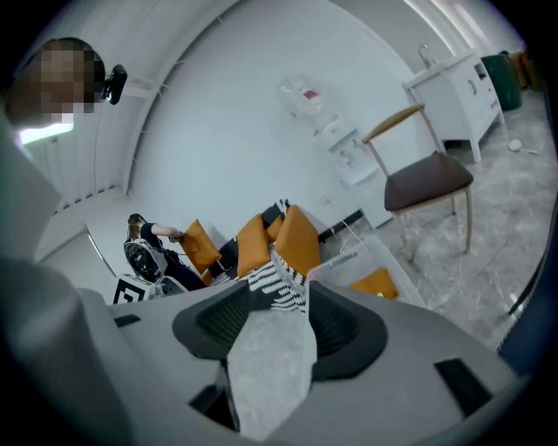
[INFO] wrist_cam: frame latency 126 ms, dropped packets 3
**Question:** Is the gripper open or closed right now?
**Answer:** Open

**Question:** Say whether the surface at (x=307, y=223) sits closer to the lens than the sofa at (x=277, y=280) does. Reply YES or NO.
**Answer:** NO

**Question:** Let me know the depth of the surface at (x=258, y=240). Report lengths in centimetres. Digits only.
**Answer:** 107.1

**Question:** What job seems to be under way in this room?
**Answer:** Tidying or arranging cushions

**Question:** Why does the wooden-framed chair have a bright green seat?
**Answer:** The chair's seat is actually dark brown, not bright green.

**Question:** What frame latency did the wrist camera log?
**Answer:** The log gives a frame latency of 126 ms.

